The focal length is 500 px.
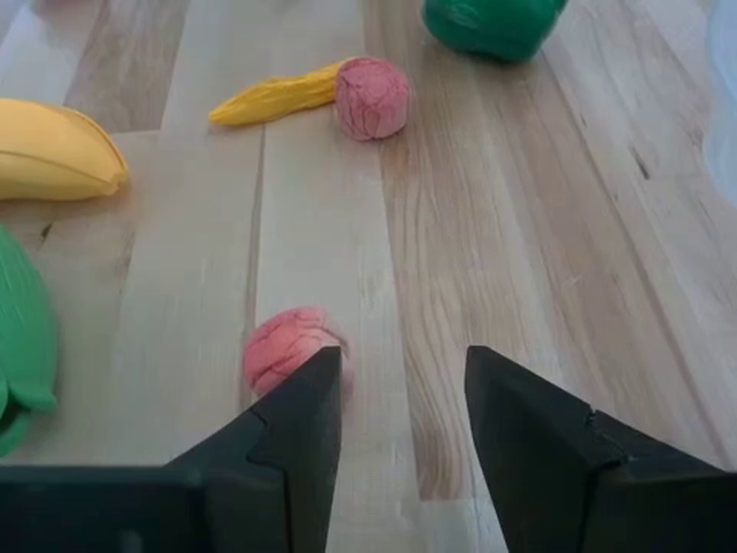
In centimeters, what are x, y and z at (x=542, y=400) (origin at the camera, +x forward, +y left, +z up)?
(7.9, -2.7, -1.9)

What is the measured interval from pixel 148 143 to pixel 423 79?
116 mm

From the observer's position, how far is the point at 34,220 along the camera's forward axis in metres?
0.18

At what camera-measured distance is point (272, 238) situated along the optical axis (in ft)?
0.56

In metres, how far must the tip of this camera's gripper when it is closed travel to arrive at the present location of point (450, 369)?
0.04

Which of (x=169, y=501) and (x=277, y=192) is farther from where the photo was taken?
(x=277, y=192)

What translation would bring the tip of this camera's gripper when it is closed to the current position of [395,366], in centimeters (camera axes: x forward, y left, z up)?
(3.5, 0.1, -0.7)

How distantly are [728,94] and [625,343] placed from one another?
0.08 m

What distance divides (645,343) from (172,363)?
138 millimetres

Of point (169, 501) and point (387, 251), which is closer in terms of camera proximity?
point (169, 501)

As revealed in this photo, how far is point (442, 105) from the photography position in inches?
8.03

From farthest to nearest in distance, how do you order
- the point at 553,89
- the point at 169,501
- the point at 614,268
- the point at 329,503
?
the point at 553,89 → the point at 614,268 → the point at 329,503 → the point at 169,501

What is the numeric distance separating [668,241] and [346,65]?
0.13 m

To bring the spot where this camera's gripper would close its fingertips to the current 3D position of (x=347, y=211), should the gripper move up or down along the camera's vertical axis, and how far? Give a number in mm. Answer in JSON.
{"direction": "up", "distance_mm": 42}

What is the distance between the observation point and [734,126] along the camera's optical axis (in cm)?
14.8

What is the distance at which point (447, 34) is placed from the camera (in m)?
0.21

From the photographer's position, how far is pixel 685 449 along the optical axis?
0.426 feet

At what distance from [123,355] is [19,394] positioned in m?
0.03

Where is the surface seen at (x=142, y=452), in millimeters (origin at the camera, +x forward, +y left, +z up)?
(132, 61, -47)

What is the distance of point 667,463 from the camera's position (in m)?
0.06

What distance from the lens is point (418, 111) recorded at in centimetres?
20.2

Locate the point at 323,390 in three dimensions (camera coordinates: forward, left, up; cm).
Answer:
(8.1, 0.7, -1.9)

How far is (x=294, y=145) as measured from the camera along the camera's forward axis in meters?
0.19

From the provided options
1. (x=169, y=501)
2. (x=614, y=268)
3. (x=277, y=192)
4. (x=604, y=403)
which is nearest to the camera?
(x=169, y=501)

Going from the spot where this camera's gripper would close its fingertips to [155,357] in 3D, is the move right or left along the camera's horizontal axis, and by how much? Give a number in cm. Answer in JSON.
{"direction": "left", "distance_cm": 7.2}

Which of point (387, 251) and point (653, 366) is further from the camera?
point (387, 251)

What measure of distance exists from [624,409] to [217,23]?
238 millimetres
